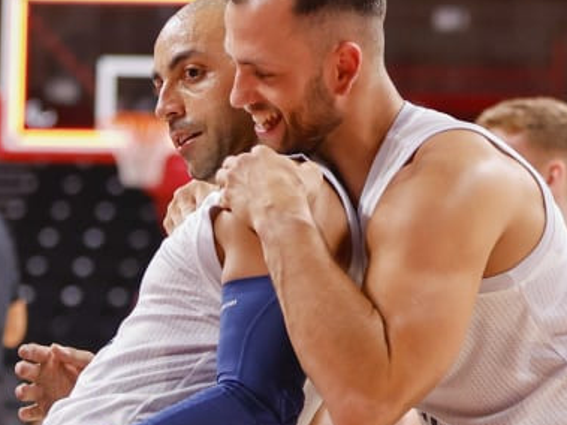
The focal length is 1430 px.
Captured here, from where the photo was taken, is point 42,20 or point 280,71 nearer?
point 280,71

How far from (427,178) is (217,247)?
0.37 metres

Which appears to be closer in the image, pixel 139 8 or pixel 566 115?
pixel 566 115

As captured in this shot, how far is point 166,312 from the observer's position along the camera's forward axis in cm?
234

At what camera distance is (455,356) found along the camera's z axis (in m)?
2.16

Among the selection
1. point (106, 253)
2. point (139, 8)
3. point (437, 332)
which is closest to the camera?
point (437, 332)

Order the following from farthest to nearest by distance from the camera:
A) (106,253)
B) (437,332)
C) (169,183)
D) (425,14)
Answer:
(425,14) → (106,253) → (169,183) → (437,332)

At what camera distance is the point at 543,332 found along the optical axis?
2297 mm

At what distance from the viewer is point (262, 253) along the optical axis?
2.21m

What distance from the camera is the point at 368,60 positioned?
241cm

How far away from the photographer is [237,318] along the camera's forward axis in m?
2.17

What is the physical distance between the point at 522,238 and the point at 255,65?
0.51 m

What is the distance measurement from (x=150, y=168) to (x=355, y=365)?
6193mm

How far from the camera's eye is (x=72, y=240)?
45.4 feet

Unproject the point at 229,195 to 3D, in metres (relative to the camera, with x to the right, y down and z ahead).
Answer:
(-0.08, -0.03, 2.23)

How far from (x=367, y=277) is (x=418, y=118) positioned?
1.12ft

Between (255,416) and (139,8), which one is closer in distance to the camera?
(255,416)

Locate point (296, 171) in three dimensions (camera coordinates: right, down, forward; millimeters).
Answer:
(21, -64, 2233)

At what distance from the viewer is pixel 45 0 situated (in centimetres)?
958

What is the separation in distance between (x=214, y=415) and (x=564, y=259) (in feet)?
2.13

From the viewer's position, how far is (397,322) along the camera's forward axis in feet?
6.94

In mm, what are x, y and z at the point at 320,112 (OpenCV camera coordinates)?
(62, -164, 2371)

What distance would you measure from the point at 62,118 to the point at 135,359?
7827 mm
